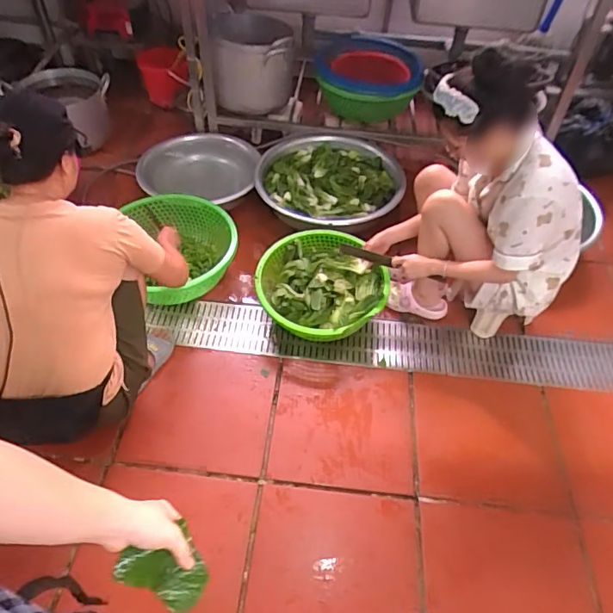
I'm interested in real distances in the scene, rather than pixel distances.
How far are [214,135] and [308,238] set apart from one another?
688 mm

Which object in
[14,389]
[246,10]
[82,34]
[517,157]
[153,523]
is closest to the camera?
[153,523]

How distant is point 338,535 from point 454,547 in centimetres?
28.6

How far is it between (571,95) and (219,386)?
1723mm

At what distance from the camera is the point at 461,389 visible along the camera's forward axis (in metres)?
1.495

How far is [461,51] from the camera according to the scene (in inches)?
81.27

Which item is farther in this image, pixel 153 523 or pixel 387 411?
pixel 387 411

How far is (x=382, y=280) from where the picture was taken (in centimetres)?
155.3

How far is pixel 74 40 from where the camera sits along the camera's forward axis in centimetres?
214.8

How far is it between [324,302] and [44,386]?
2.567 ft

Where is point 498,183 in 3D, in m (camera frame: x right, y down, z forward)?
(0.474, -0.304, 1.218)

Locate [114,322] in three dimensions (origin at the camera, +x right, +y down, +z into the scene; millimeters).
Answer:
(-470, 39, 1207)

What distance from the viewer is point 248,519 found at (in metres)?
1.248

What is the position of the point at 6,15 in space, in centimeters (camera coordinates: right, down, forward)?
(-128.8, -124.7, 211.1)

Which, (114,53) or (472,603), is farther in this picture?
(114,53)

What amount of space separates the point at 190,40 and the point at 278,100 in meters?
0.403

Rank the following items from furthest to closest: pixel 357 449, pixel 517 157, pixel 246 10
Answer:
pixel 246 10
pixel 357 449
pixel 517 157

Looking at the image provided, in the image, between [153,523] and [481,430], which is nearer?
[153,523]

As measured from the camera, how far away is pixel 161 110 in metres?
2.297

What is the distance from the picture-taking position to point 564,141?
1963mm

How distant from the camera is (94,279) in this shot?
109.9 cm

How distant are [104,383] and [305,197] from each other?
102.9 centimetres

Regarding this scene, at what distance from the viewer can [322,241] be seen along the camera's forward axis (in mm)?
1705
